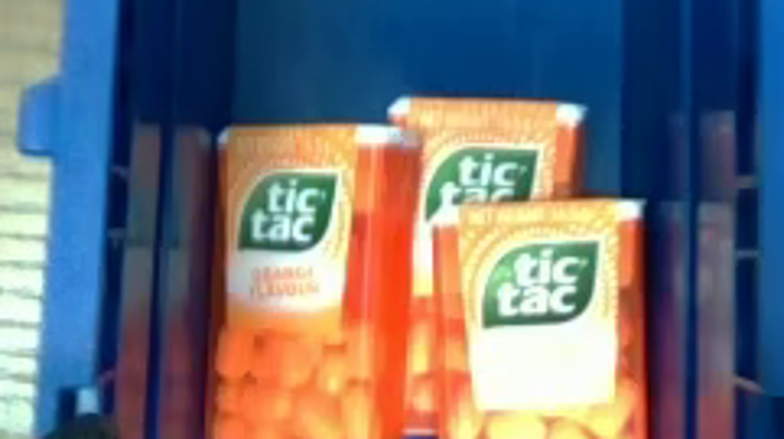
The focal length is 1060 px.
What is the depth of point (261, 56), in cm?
21.2
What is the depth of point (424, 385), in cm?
18.5
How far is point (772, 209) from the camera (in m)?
0.134
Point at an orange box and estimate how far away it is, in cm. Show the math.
Location: (320, 180)
Edges: (215, 302), (407, 310)
Apparent span = sqrt((407 - 215)**2 + (310 - 302)**2) = 192 px
Actual span ~ 3.3 cm
Distance = focal length * actual span / apparent span = 1060 * 3.3 / 192 = 18.2 cm
